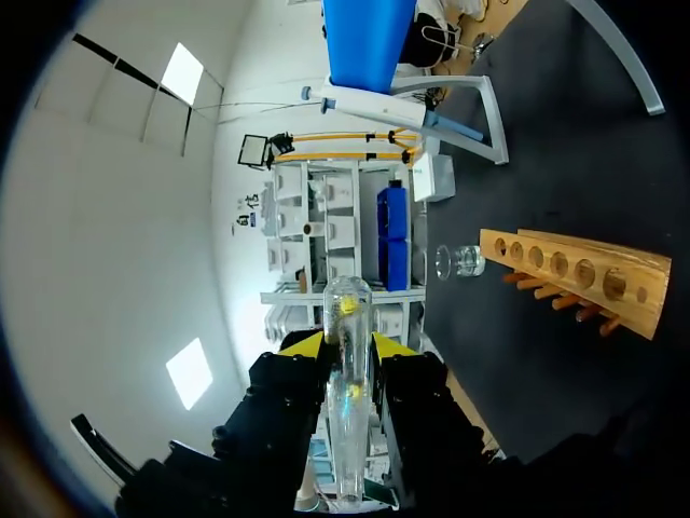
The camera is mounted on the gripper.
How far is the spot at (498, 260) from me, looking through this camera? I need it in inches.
It's about 8.5 in away.
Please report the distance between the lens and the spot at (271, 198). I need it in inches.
The camera is 90.6 in from the spot at (271, 198).
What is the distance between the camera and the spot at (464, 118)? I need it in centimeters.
Depth: 37.6 cm.
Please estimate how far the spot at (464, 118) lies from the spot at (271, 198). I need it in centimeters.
Best guess: 222.9 cm.
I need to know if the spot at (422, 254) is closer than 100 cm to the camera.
No
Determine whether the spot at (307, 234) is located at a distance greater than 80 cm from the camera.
Yes
